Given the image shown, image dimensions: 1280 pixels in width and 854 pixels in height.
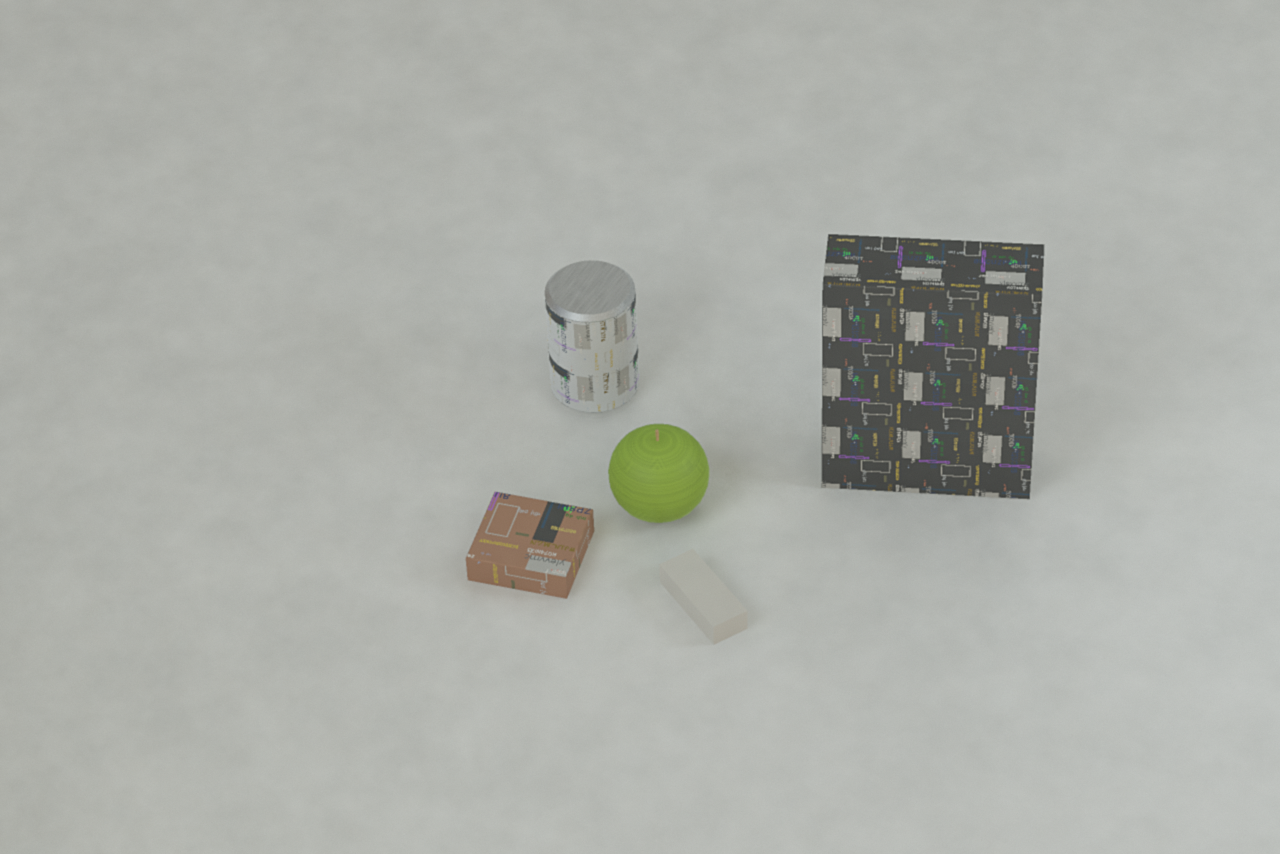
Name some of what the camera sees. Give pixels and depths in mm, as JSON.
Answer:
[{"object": "box", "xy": [530, 545], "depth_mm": 2828}]

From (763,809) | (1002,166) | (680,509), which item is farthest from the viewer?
(1002,166)

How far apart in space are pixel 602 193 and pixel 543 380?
0.242 m

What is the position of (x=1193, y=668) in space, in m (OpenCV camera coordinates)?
(0.423, 0.185, 2.750)

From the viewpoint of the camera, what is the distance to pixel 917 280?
2.746 m

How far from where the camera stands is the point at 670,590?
281.9 cm

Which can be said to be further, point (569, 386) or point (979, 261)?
point (569, 386)

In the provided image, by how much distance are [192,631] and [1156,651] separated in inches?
29.45

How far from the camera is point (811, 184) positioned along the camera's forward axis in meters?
3.170

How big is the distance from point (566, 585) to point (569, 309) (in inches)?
9.29

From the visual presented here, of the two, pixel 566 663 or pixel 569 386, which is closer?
pixel 566 663

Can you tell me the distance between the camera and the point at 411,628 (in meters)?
2.806

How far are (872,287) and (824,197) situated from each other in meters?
0.425

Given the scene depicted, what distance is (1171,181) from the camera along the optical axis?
3.157 meters

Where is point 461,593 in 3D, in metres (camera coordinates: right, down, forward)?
(-0.140, 0.131, 2.831)

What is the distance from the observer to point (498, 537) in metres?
2.836

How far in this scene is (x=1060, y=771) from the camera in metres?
2.681

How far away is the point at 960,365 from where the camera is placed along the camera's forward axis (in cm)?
278.9
